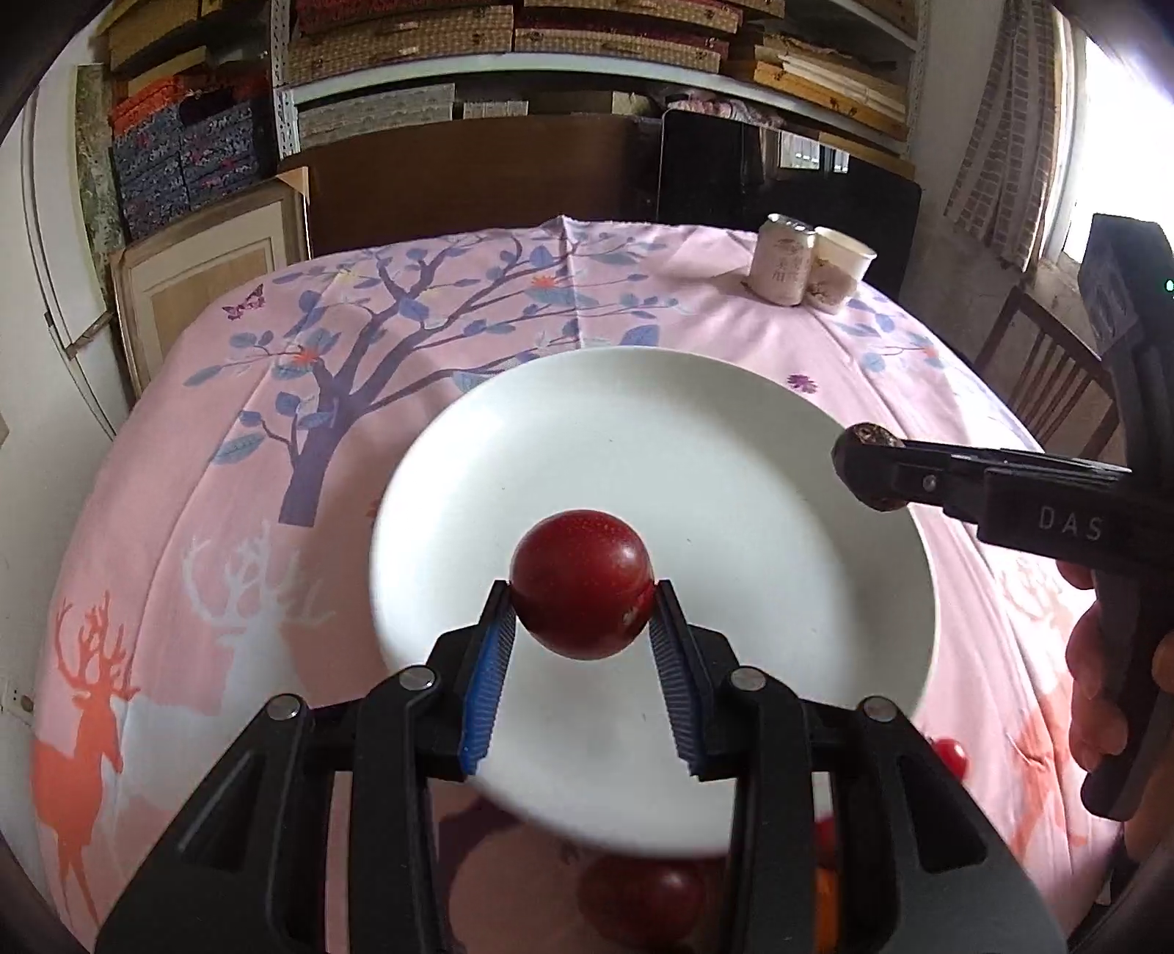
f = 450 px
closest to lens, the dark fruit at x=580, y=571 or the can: the dark fruit
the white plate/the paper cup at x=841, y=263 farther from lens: the paper cup
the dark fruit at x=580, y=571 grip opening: 3.6cm
